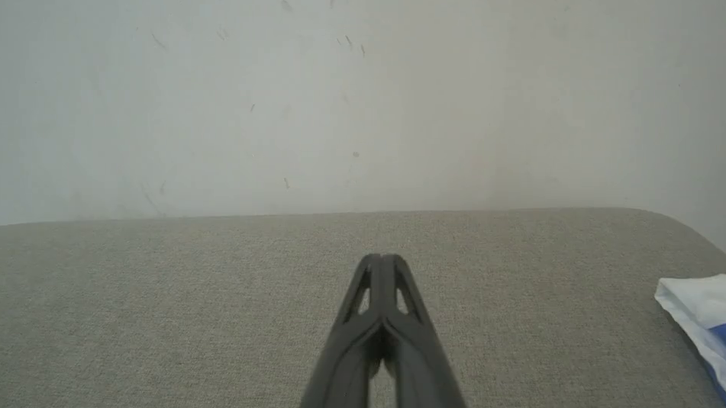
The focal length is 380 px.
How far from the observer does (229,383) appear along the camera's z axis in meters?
0.254

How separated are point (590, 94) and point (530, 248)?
0.956 feet

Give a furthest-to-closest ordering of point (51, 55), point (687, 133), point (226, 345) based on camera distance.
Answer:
point (51, 55)
point (687, 133)
point (226, 345)

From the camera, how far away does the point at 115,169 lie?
70.1cm

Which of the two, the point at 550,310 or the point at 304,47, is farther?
the point at 304,47

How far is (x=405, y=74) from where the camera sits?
56.0 cm

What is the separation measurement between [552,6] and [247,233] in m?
0.485

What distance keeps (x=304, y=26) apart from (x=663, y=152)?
0.560 metres

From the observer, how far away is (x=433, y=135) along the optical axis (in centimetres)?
58.9

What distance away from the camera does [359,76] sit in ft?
1.869

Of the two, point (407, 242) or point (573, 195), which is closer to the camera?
point (407, 242)

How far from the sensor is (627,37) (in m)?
0.499

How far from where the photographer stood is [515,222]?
44.2cm

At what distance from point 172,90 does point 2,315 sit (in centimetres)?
38.8

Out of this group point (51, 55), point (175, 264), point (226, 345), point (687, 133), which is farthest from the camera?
point (51, 55)

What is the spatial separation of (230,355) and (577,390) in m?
0.247

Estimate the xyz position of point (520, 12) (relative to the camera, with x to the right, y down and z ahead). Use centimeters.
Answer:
(20.6, -25.0, 50.8)

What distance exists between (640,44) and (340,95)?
1.363 feet

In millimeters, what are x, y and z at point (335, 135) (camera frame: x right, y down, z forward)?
(-42, -106, 612)

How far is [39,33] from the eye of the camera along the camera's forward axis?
61.0cm

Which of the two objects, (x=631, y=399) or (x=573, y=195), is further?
(x=573, y=195)

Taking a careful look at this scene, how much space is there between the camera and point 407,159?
24.04 inches

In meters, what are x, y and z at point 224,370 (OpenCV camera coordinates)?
(-0.100, 0.120, 0.266)
